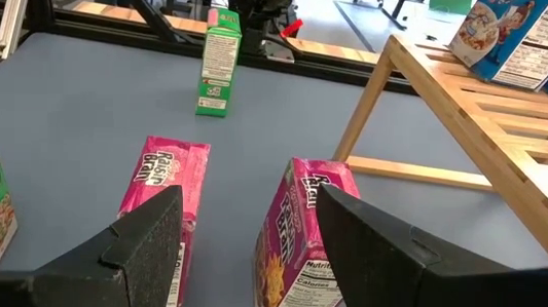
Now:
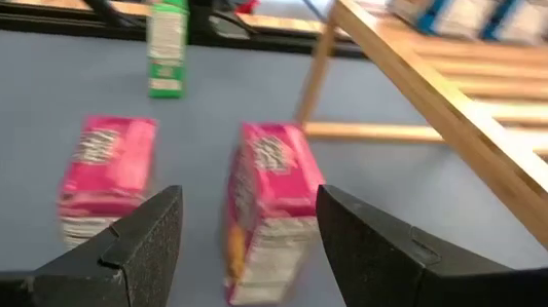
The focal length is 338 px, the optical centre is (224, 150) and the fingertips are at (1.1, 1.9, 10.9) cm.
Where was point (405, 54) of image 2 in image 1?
[464, 104]
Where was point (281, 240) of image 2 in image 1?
[323, 282]
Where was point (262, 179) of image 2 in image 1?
[309, 216]
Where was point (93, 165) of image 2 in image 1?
[151, 186]
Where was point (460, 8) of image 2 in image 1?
[528, 62]
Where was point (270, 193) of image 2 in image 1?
[316, 232]
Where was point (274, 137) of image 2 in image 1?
[323, 174]
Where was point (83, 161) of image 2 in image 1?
[143, 182]
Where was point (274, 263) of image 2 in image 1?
[312, 301]
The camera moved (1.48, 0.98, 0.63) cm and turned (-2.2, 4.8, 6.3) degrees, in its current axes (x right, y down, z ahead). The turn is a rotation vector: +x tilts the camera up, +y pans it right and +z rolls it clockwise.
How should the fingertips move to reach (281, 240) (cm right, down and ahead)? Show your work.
Same point in image 1: (323, 282)
Lens distortion: small
Without the rotation = (323, 282) rotated by (2.2, -4.8, -6.3) degrees = (304, 255)
Parallax in x = 304 - 281 = 23 px
Pixels from centre = 304 - 224 = 80 px
Depth = (focal length × move right - pixels from centre × move ahead) / parallax = (338 × 1.48 - 80 × 0.63) / 23 = (500.24 - 50.4) / 23 = 449.84 / 23 = 19.6 cm
Right of the camera = (x - centre x) × depth / focal length = (281 - 224) × 19.6 / 338 = 3.3 cm
Down from the camera = (y - centre y) × depth / focal length = (240 - 150) × 19.6 / 338 = 5.2 cm
From the fingertips = (right, down, depth) - fingertips = (3.3, 5.2, 19.6) - (1.1, 1.9, 10.9) = (2.2, 3.3, 8.7) cm
Would the fingertips close on that exact spot? no
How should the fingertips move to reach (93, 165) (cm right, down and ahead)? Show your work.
Same point in image 1: (151, 186)
Lens distortion: small
Without the rotation = (151, 186) rotated by (2.2, -4.8, -6.3) degrees = (125, 183)
Parallax in x = 125 - 93 = 32 px
Pixels from centre = 125 - 224 = -99 px
Depth = (focal length × move right - pixels from centre × move ahead) / parallax = (338 × 1.48 - (-99) × 0.63) / 32 = (500.24 - (-62.37)) / 32 = 562.61 / 32 = 17.6 cm
Right of the camera = (x - centre x) × depth / focal length = (93 - 224) × 17.6 / 338 = -6.8 cm
Down from the camera = (y - centre y) × depth / focal length = (165 - 150) × 17.6 / 338 = 0.8 cm
From the fingertips = (right, down, depth) - fingertips = (-6.8, 0.8, 17.6) - (1.1, 1.9, 10.9) = (-7.9, -1.1, 6.7) cm
Would the fingertips close on that exact spot? no
